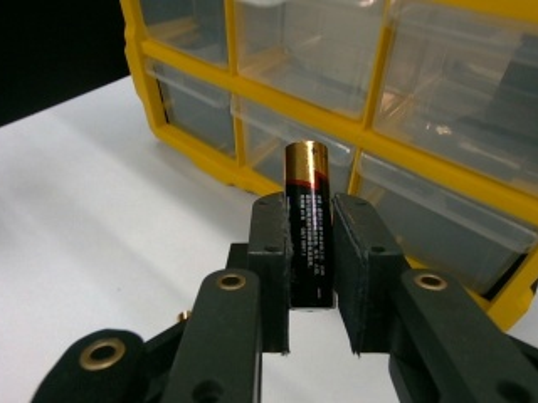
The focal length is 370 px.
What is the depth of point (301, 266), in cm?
8.4
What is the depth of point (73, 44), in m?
1.263
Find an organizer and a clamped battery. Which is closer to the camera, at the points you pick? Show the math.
Organizer: pixel (461, 126), depth ~ 20.3 cm
Clamped battery: pixel (310, 227), depth ~ 8.7 cm
Comparison: 8.7 < 20.3
Closer: clamped battery
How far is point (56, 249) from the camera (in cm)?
31.9
